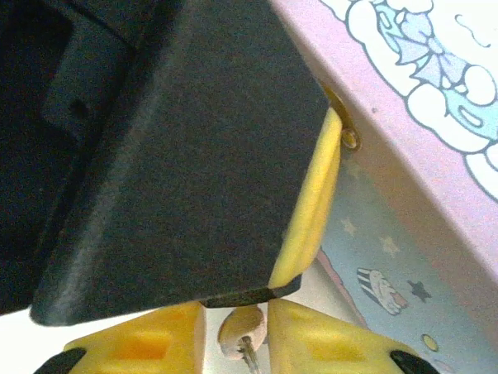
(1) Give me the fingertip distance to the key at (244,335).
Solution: 6 millimeters
